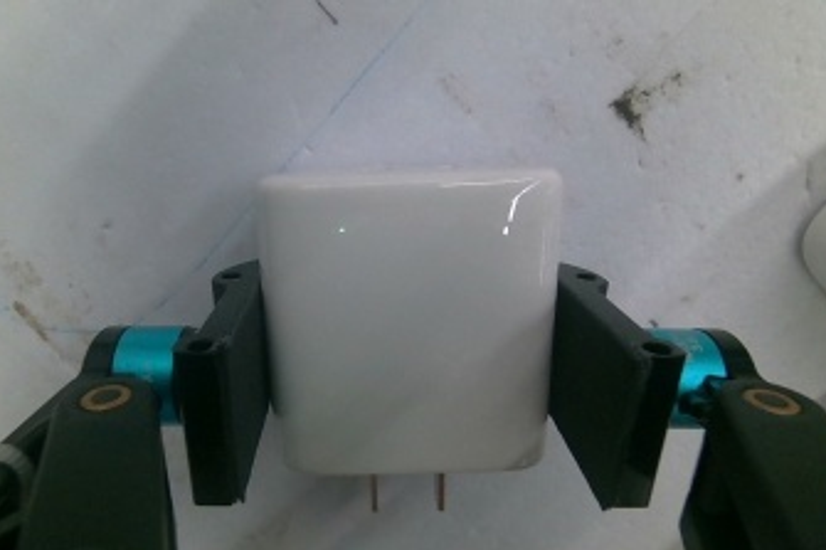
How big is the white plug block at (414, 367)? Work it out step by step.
True span ≈ 4.5 cm
Edges: (409, 177), (417, 473)
Apparent span = sqrt((417 - 409)^2 + (473 - 177)^2) = 296 px
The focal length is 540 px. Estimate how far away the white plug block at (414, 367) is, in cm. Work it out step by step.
Distance = focal length * true span / apparent span = 540 * 4.5 / 296 = 8.2 cm
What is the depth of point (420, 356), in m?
0.079
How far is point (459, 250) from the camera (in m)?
0.075
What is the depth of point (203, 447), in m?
0.070
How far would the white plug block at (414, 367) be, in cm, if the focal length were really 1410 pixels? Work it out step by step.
Distance = focal length * true span / apparent span = 1410 * 4.5 / 296 = 21.4 cm
